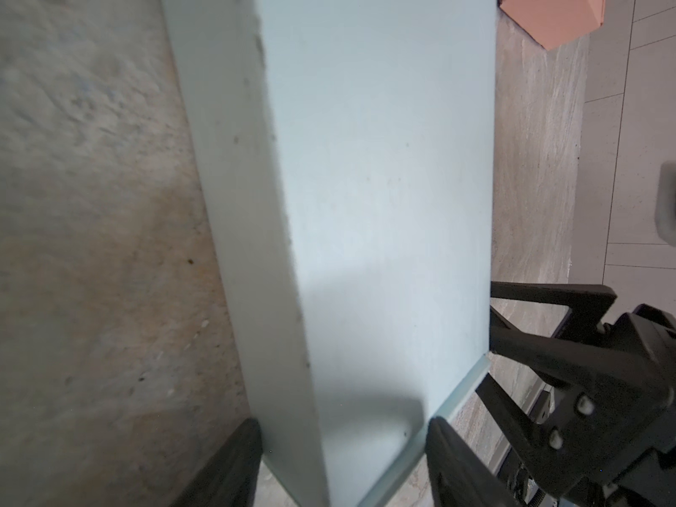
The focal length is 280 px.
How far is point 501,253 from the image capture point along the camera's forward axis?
0.26m

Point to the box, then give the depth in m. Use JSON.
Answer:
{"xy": [382, 197], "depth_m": 0.074}

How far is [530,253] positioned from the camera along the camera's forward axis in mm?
322

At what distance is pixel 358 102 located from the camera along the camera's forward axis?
0.217 feet

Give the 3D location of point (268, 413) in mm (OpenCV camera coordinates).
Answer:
(-21, 45, 83)

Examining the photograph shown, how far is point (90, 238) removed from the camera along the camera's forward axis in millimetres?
66

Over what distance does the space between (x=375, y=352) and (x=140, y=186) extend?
0.07 m

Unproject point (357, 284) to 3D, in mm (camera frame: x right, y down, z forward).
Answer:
(5, 8, 70)

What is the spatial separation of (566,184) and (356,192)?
51.3 centimetres

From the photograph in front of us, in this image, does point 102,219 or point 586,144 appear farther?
point 586,144

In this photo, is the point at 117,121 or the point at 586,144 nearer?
the point at 117,121

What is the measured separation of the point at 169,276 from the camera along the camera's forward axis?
0.08 m

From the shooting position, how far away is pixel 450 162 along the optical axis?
9.6cm

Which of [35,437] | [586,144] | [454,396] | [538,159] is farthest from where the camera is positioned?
[586,144]

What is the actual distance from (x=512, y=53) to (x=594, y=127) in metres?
0.43

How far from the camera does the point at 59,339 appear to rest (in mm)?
62

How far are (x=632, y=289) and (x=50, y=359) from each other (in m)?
0.74

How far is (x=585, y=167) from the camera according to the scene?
0.53m
